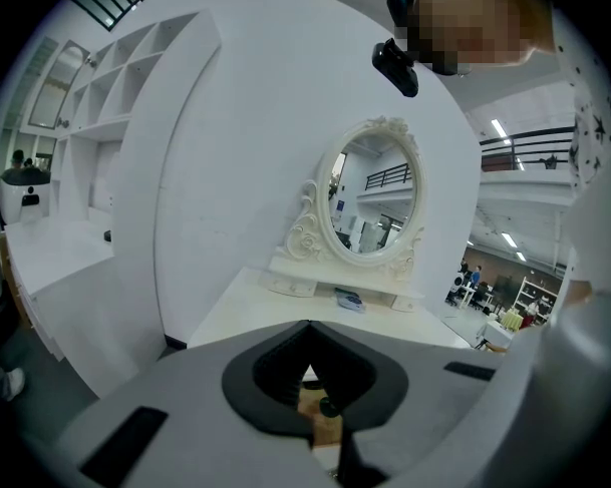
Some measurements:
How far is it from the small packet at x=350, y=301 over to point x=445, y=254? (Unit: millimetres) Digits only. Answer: 753
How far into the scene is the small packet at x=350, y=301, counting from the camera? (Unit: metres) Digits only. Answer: 0.582
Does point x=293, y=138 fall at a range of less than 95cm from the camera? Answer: Yes
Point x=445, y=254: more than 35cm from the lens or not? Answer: Yes
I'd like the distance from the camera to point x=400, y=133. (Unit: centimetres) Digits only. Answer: 53.5
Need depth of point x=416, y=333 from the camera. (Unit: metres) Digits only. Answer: 0.445
